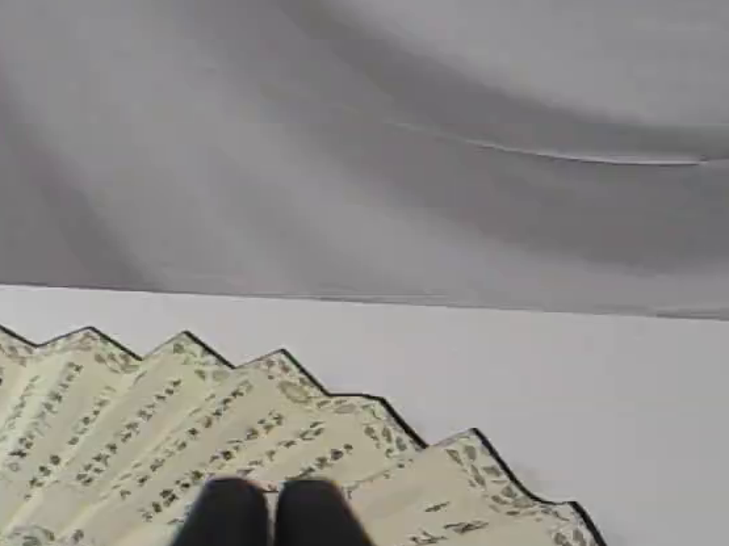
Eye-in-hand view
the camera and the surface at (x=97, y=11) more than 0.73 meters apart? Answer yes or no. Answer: Yes.
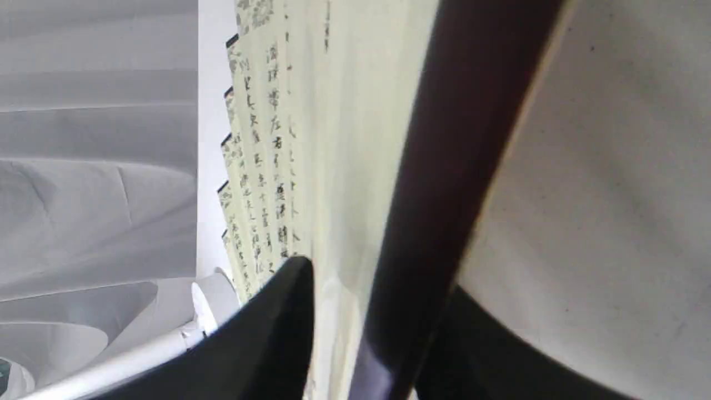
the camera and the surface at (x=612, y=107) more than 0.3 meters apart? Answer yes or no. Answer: No.
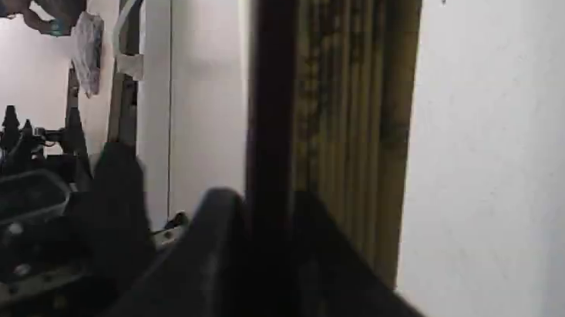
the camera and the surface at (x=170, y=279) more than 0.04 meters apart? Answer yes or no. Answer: Yes.
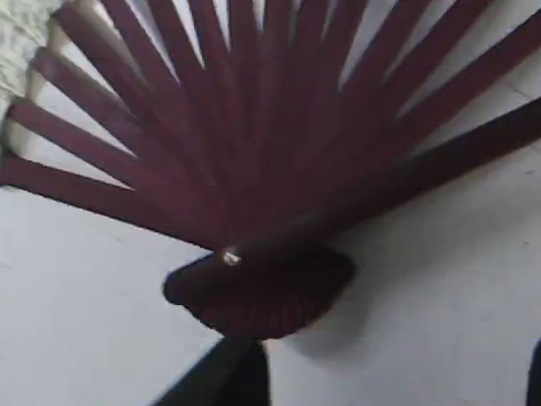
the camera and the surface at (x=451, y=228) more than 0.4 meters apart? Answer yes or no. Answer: No.
